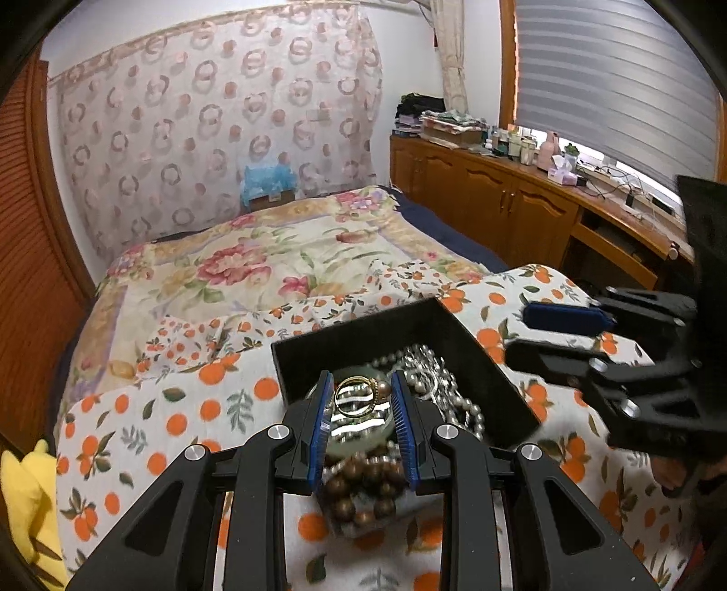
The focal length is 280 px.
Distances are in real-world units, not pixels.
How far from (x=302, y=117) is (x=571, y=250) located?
181.0cm

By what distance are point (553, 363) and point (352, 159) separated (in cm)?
207.8

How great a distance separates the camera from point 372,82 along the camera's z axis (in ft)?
5.020

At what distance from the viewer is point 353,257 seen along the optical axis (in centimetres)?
89.1

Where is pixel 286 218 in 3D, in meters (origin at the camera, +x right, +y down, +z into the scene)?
(-0.338, -0.395, 1.146)

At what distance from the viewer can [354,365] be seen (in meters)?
0.215

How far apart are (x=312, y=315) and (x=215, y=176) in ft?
4.975

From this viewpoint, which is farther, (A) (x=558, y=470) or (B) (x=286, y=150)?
(B) (x=286, y=150)

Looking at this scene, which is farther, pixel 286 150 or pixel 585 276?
pixel 286 150

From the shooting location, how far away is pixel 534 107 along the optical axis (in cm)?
117.9

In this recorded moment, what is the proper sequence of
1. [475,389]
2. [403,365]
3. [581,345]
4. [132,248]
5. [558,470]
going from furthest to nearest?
[132,248], [581,345], [403,365], [475,389], [558,470]

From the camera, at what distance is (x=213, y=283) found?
0.813 metres

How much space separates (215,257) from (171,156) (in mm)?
1082

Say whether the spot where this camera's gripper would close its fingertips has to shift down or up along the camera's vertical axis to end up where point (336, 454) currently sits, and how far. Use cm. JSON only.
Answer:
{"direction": "down", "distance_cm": 5.6}

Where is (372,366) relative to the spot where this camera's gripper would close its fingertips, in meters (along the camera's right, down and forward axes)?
(0.007, 0.011, 0.090)

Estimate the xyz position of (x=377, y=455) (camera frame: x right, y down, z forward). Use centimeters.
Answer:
(0.9, 9.2, 15.9)

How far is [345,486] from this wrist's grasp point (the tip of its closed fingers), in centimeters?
7.5

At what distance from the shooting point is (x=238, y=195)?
1.687 metres

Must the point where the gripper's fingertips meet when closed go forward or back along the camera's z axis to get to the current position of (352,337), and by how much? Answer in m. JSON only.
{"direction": "forward", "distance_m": 0.069}

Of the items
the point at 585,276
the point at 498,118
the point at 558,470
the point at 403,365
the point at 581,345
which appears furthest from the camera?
the point at 498,118

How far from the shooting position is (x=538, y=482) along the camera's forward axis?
0.052 meters

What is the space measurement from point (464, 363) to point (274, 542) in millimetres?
177

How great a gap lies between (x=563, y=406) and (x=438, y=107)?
2.123 metres

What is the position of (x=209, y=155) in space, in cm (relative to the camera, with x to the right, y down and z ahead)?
(-100.3, -100.2, 142.0)

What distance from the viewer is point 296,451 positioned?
74 millimetres

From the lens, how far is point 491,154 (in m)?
1.345
